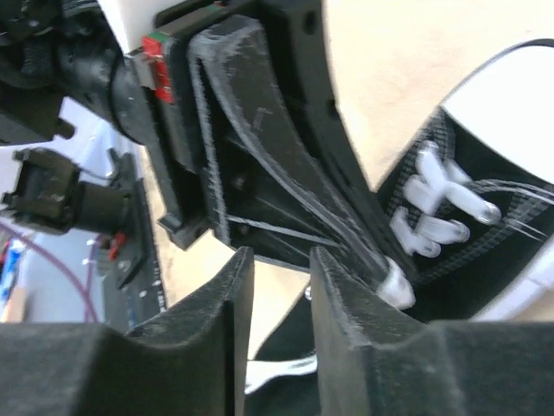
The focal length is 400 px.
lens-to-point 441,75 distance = 233 millimeters
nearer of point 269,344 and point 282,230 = Point 282,230
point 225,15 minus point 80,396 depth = 86 millimeters
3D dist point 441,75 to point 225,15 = 164 millimeters
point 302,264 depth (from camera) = 174 millimeters
